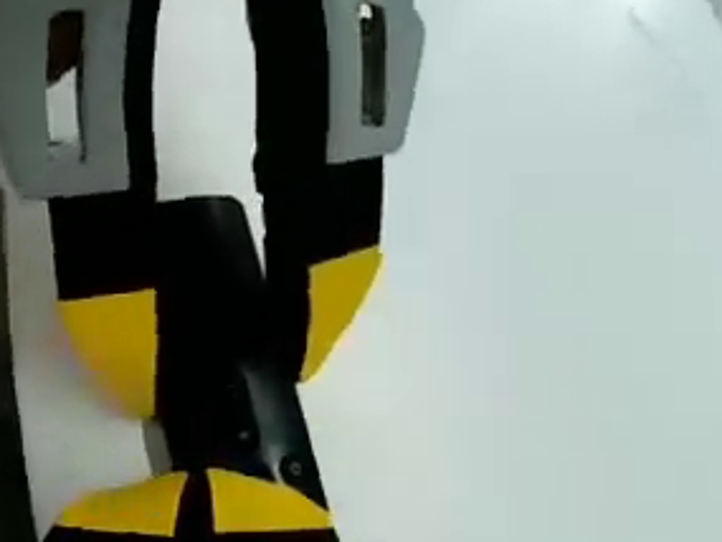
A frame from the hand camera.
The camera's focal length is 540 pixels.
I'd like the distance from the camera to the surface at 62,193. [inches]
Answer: The surface at 62,193 is at a depth of 3.2 in.
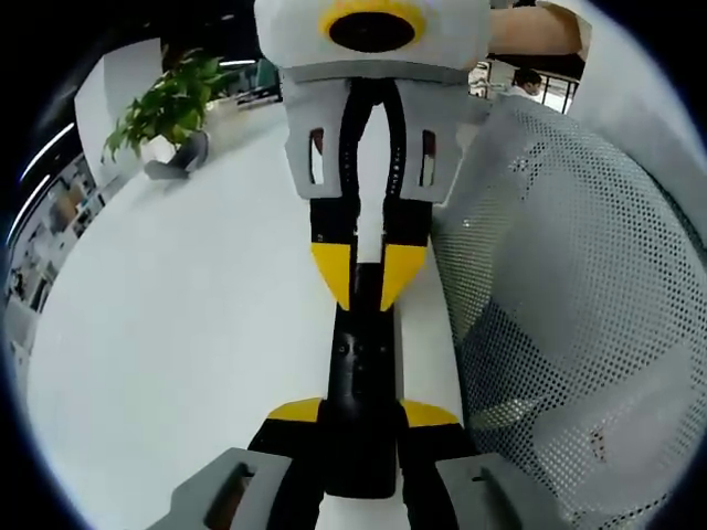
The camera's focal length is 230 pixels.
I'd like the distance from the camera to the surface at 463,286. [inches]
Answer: The surface at 463,286 is at a depth of 7.3 in.
